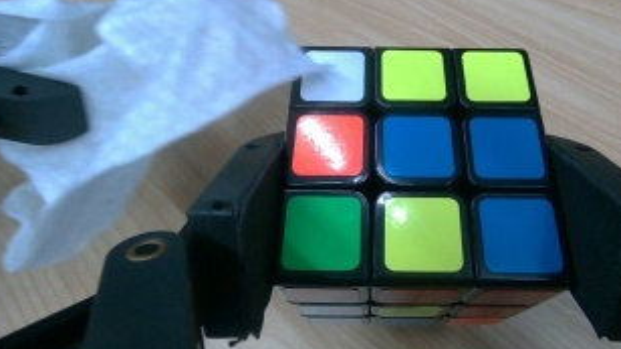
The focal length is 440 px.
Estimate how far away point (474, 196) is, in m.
0.079
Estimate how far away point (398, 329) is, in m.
0.156
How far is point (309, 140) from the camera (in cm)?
8.3
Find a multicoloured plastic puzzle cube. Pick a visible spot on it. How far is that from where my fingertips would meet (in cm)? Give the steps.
Where the fingertips would meet: at (403, 172), depth ~ 11.2 cm
Multicoloured plastic puzzle cube: at (424, 233), depth ~ 7.4 cm
Ahead = object depth - fingertip depth = 7.4 - 11.2 = -3.8 cm
Right of the fingertips ~ 0.1 cm
Down from the fingertips ~ 0.8 cm
Straight-line distance = sqrt(ahead**2 + right**2 + down**2) = sqrt((-3.8)**2 + 0.1**2 + 0.8**2) = 3.9 cm
